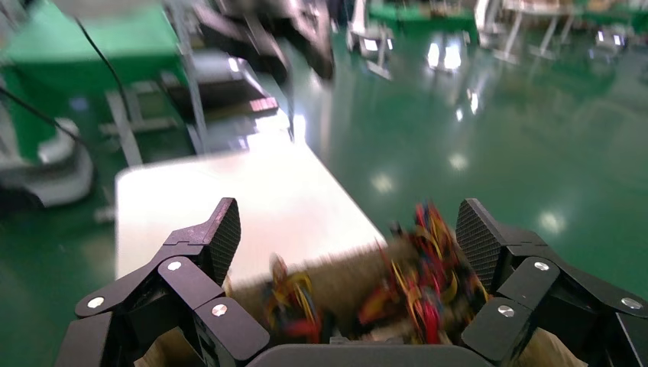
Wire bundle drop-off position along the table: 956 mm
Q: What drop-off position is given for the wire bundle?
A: The drop-off position given is 956 mm along the table.
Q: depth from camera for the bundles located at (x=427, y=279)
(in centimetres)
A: 37.9
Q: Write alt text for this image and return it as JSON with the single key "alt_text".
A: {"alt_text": "Gripper view of colorful wire bundles next to a white table in a workspace with a glossy green floor"}
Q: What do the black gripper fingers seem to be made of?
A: They seem to be made of black plastic, with metal screws at the joints.
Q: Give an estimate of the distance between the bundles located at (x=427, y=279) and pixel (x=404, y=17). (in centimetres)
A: 305.3
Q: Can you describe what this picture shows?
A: A robot gripper's two black fingers are open above bundles of colorful wires beside a white tabletop, in a large room with a shiny green floor.
